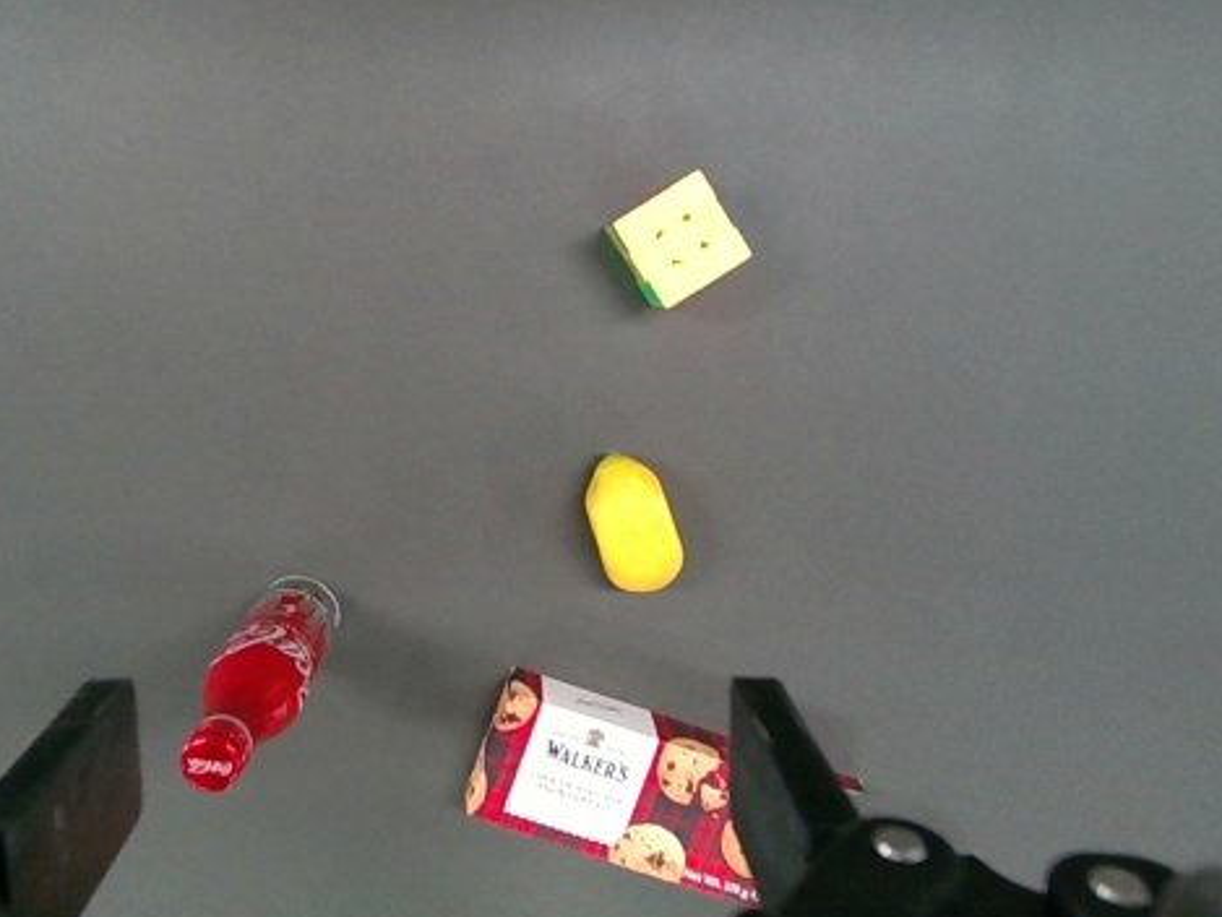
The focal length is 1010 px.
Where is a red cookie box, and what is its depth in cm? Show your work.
Pixel: (597, 775)
Edge pixels: (605, 861), (656, 711)
Size in pixels = √((656 - 605)² + (861 - 711)²) = 158 px
Actual size ≈ 9.5 cm
Depth = focal length × actual size / size in pixels = 1010 × 9.5 / 158 = 60.7 cm
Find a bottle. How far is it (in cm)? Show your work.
Pixel: (261, 670)
Edge pixels: (219, 657), (298, 713)
Size in pixels = √((298 - 219)² + (713 - 657)²) = 97 px
Actual size ≈ 5.0 cm
Depth = focal length × actual size / size in pixels = 1010 × 5.0 / 97 = 52.1 cm
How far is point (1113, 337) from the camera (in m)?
0.62
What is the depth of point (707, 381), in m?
0.62
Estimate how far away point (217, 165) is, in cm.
60.8
